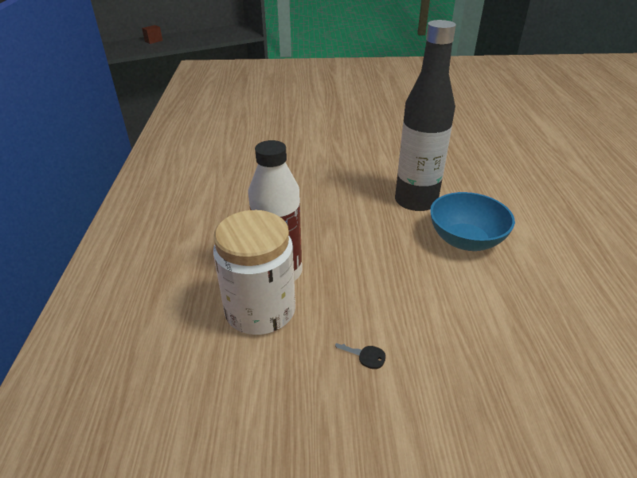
Tell me how far into the scene the key at <366, 355> sits, measured from the camera. Give it in mm. No need to be exact.
About 465 millimeters from the camera.

how far between the spot at <271, 311> and the key at <366, 355>
Give it in mm. No need to be exact.
Looks like 101 millimeters.

I'm trying to tell which is farther from the camera, the spot at <271, 311> or the bowl at <471, 221>.
I think the bowl at <471, 221>.

So is the jar at <255, 271> further from the camera than 300 millimeters, would you say?
yes

